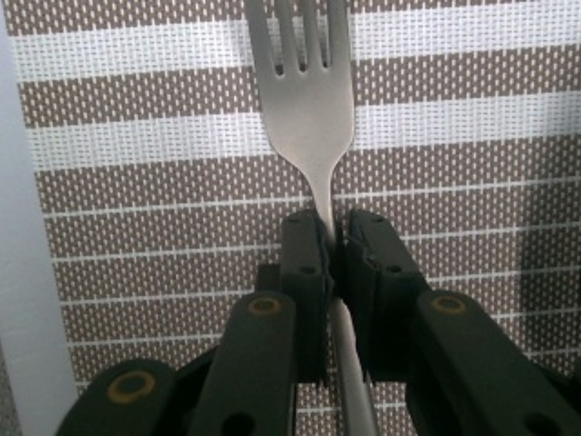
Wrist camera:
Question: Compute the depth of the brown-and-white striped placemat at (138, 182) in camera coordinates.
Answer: 107 mm.

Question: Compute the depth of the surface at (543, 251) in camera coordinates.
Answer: 109 mm.

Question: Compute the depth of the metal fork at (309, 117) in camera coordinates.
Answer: 101 mm.

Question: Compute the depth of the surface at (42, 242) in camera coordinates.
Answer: 111 mm.

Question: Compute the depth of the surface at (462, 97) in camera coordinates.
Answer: 101 mm.

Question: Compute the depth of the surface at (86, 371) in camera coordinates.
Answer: 119 mm.

